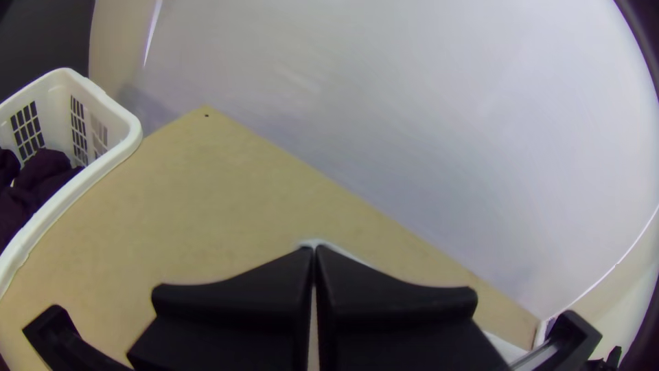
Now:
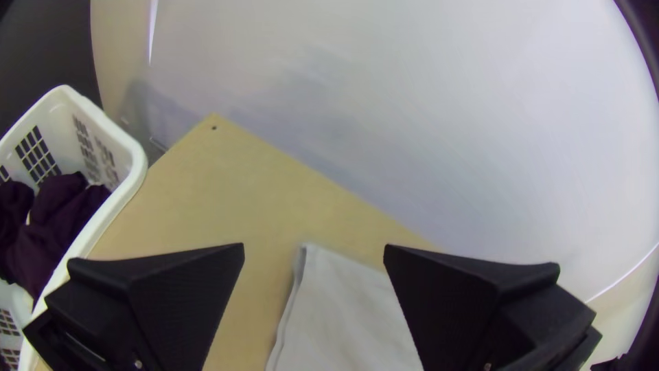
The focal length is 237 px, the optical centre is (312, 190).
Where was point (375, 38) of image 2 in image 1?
[355, 47]
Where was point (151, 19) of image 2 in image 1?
[153, 23]
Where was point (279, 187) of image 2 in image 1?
[264, 168]
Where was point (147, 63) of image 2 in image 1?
[143, 66]
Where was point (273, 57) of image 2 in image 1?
[263, 63]
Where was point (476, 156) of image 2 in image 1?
[448, 154]
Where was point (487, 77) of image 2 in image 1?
[454, 78]
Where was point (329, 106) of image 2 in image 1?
[312, 109]
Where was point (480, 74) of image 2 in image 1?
[447, 76]
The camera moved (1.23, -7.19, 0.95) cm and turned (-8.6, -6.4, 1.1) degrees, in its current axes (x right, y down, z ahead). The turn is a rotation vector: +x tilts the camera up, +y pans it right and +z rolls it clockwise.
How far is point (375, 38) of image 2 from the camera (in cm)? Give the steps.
Same point in image 1: (355, 47)
Lens distortion: too large to triangulate
Estimated depth ~ 29.0 cm
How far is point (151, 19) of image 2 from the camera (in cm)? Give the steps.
Same point in image 1: (153, 23)
Lens distortion: too large to triangulate
Estimated depth ~ 37.5 cm
